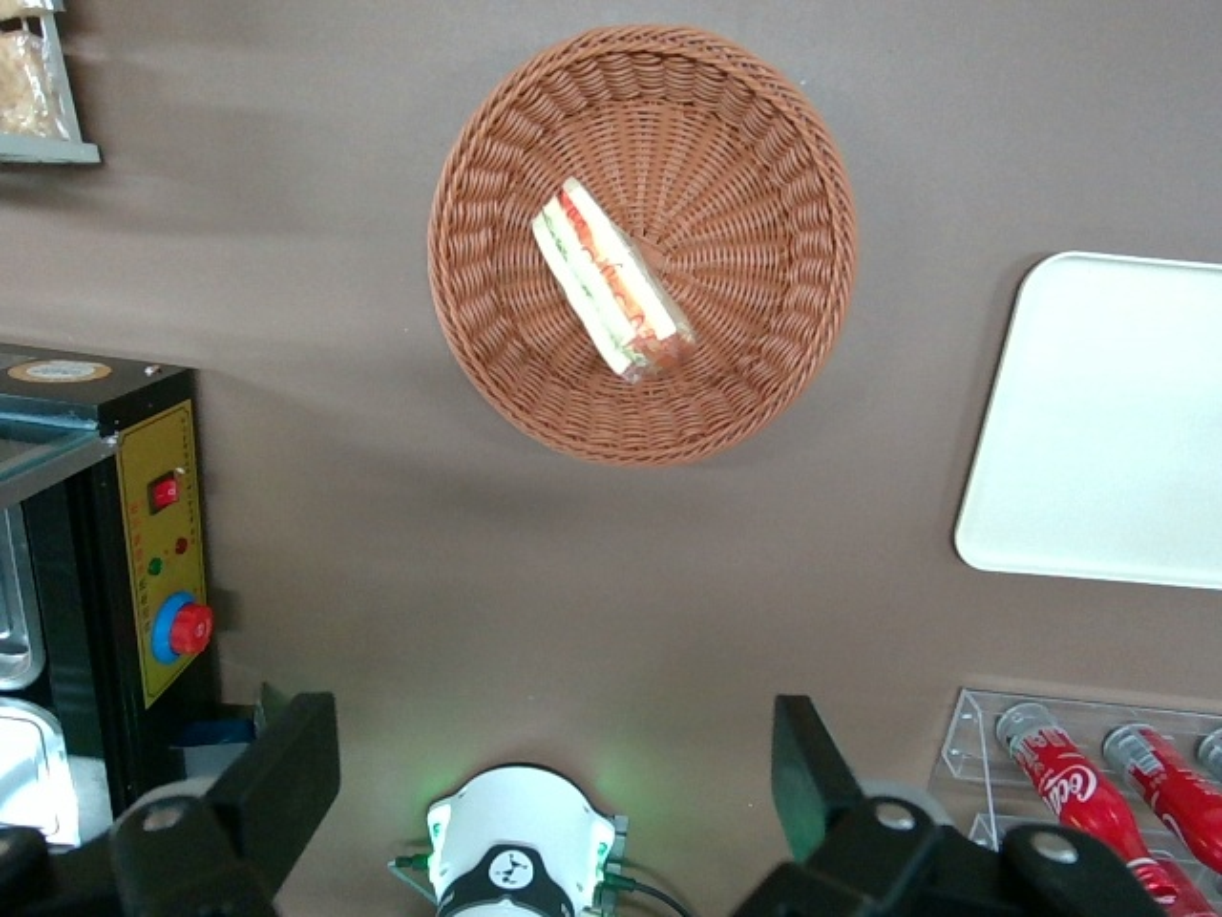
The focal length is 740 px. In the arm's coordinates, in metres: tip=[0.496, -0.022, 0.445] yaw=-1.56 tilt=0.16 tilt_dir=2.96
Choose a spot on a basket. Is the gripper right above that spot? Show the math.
Basket: pixel (764, 363)
Going straight down, the gripper lands at: (614, 353)
Error right in the image ≈ 0.114 m
Error up in the image ≈ -0.004 m
Image right, in the arm's axes = (cos(yaw), sin(yaw)) = (cos(-1.56), sin(-1.56)) = (0.011, -1.000)
Image up, in the arm's axes = (-sin(yaw), cos(yaw)) = (1.000, 0.011)
Move = error right × image right + error up × image up = 0.114 × (0.011, -1.000) + (-0.004) × (1.000, 0.011) = (-0.003, -0.114) m
Target = tip + move = (0.496, -0.022) + (-0.003, -0.114) = (0.493, -0.136) m
Length of the move = √((-0.003)² + (-0.114)²) = 0.114 m
Lined up (within 0.02 m)? 0.114 ≥ 0.02, so no
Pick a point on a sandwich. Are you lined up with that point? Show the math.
Sandwich: pixel (611, 281)
Going straight down, the gripper lands at: (614, 353)
Error right in the image ≈ 0.002 m
Error up in the image ≈ 0.063 m
Image right, in the arm's axes = (cos(yaw), sin(yaw)) = (cos(-1.56), sin(-1.56)) = (0.011, -1.000)
Image up, in the arm's axes = (-sin(yaw), cos(yaw)) = (1.000, 0.011)
Move = error right × image right + error up × image up = 0.002 × (0.011, -1.000) + 0.063 × (1.000, 0.011) = (0.063, -0.001) m
Target = tip + move = (0.496, -0.022) + (0.063, -0.001) = (0.559, -0.023) m
Length of the move = √(0.063² + (-0.001)²) = 0.063 m
Lined up (within 0.02 m)? 0.063 ≥ 0.02, so no
